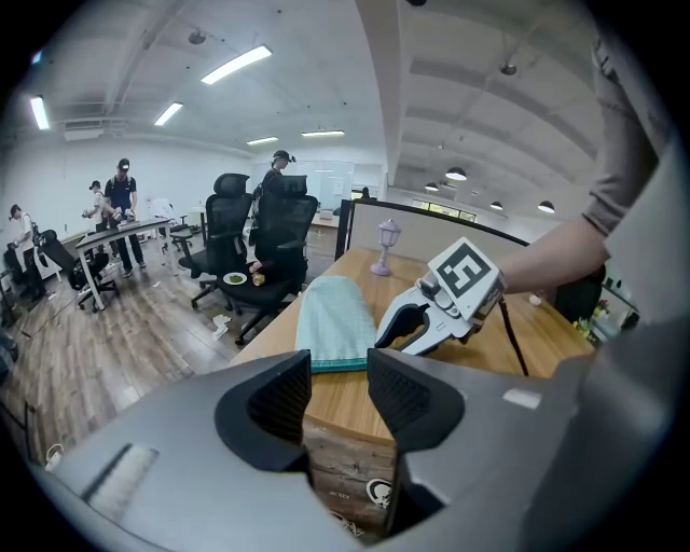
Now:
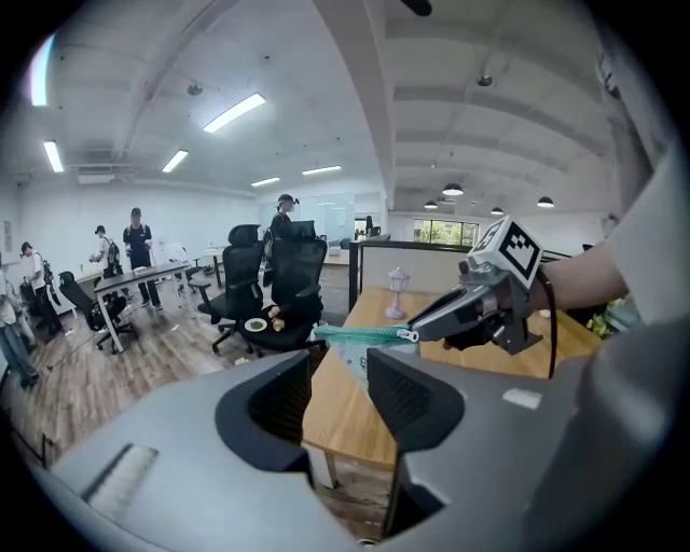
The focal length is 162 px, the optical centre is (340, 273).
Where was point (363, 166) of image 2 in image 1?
[368, 136]
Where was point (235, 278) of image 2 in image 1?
[218, 230]
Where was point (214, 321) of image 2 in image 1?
[194, 276]
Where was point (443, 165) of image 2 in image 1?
[451, 148]
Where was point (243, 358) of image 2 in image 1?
[221, 315]
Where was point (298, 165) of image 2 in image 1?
[298, 126]
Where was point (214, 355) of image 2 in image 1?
[193, 311]
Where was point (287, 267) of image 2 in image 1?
[274, 226]
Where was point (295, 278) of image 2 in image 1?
[281, 235]
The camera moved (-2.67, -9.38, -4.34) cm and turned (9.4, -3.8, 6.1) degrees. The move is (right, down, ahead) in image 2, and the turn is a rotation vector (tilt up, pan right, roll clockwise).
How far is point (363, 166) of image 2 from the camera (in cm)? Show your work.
Same point in image 1: (368, 136)
Lens distortion: too large to triangulate
Depth: about 488.7 cm
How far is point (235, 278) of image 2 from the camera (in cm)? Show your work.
Same point in image 1: (218, 230)
Lens distortion: too large to triangulate
Depth: about 119.9 cm
